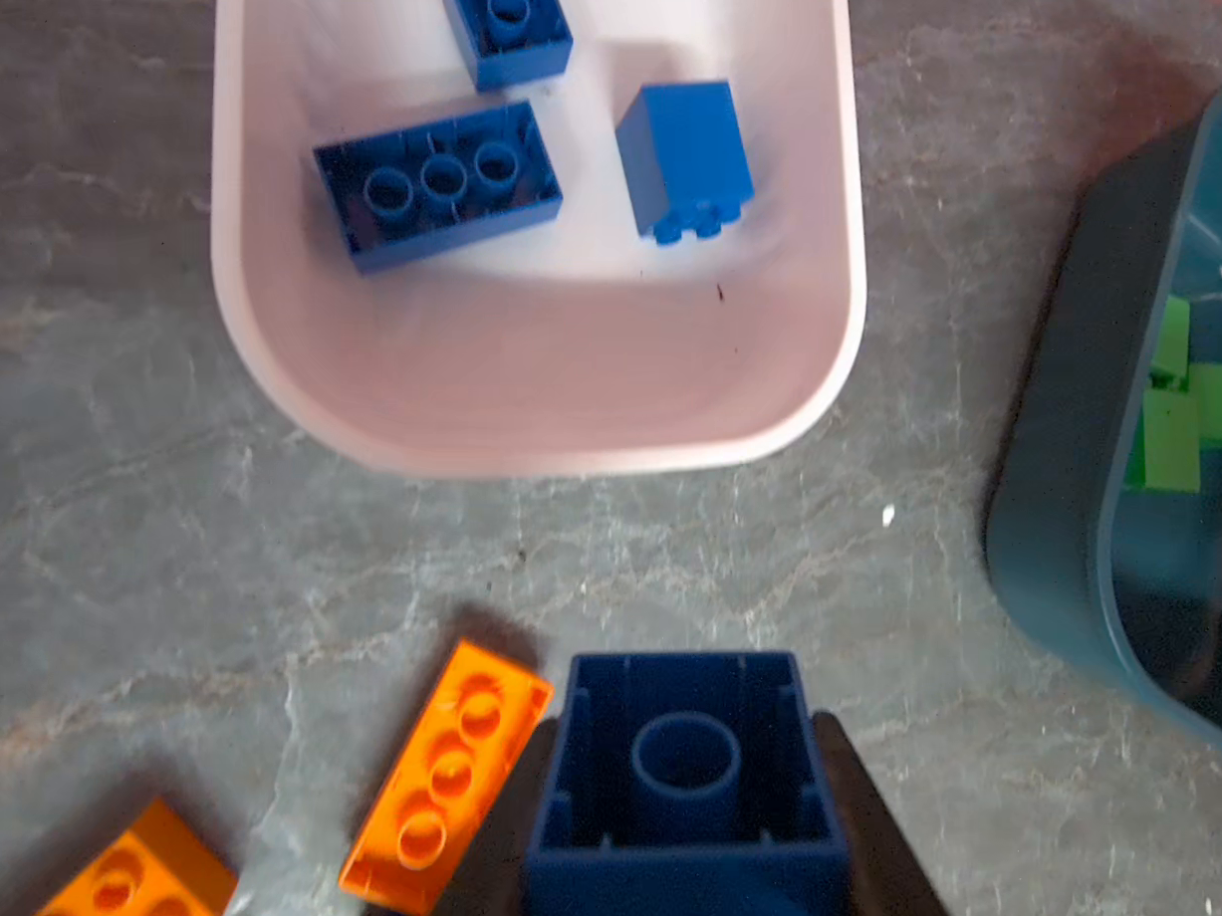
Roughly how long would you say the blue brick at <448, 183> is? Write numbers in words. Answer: Six centimetres
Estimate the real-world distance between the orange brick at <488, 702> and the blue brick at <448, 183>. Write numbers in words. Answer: Fifteen centimetres
